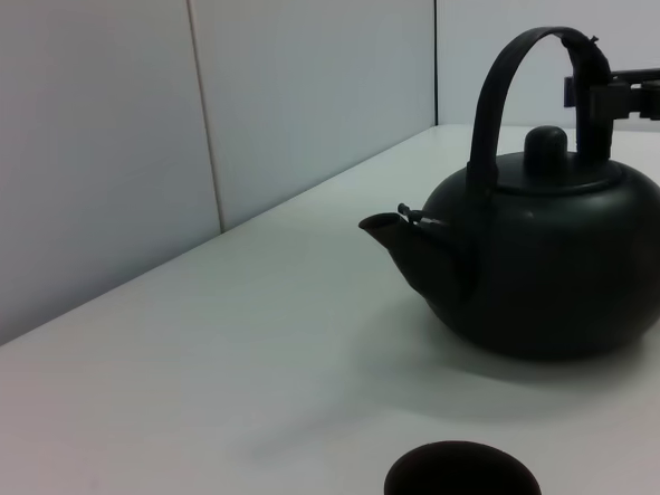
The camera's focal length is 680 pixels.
Prompt: How much more distant than the surface at (340, 464) is the surface at (20, 323)?
Response: around 14.1cm

Prompt: Next: the surface at (363, 373) or the surface at (304, 181), which is closer to the camera?
Response: the surface at (363, 373)

Prompt: Report the depth value at the surface at (372, 74).
Response: around 70.7cm

Prompt: Please report the distance between the lens and the surface at (254, 265).
Response: around 48.8cm

Prompt: From the camera, how far is the surface at (256, 283)?
Response: around 46.1cm

